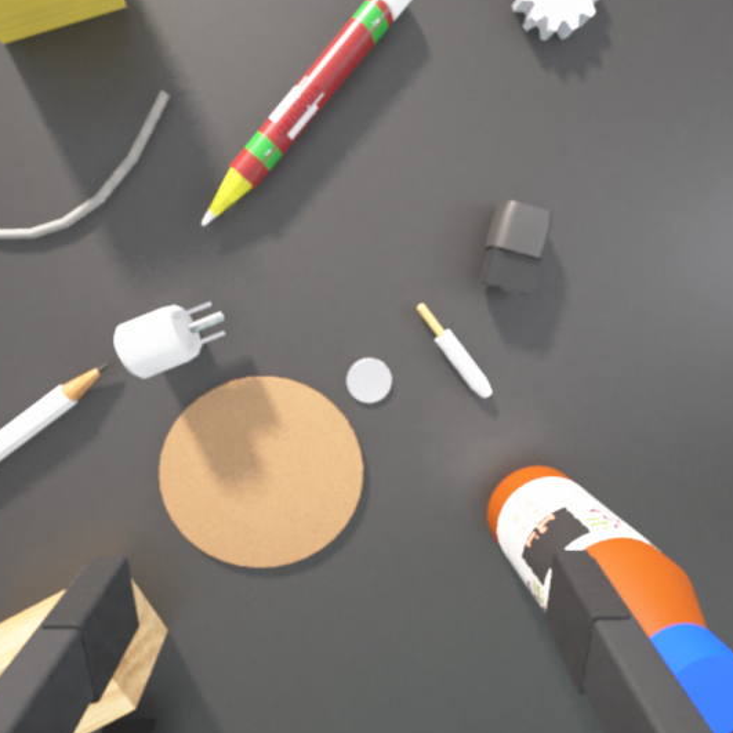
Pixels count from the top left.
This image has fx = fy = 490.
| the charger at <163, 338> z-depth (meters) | 0.188 |
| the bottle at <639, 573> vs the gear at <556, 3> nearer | bottle |
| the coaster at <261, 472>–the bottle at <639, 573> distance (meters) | 0.160 |
